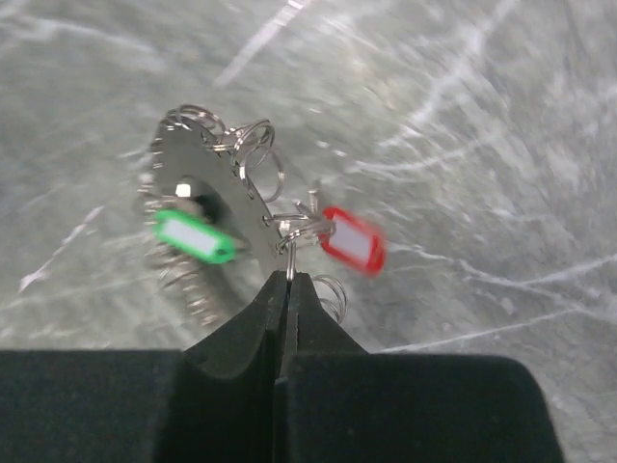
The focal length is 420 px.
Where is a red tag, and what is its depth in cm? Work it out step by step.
Pixel: (354, 245)
Endpoints: (341, 260), (362, 221)
Apparent span = √((362 - 341)² + (260 - 221)²) = 44 px
True span ≈ 2.5 cm
Distance from the camera = focal length · true span / apparent span = 420 · 2.5 / 44 = 23.9 cm
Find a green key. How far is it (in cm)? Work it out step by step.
Pixel: (180, 231)
Endpoints: (186, 252), (200, 221)
Apparent span = √((200 - 186)² + (252 - 221)²) = 34 px
True span ≈ 1.9 cm
Distance from the camera = focal length · true span / apparent span = 420 · 1.9 / 34 = 23.5 cm
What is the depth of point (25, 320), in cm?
32.8
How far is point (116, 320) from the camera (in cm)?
30.1
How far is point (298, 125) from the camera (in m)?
0.238
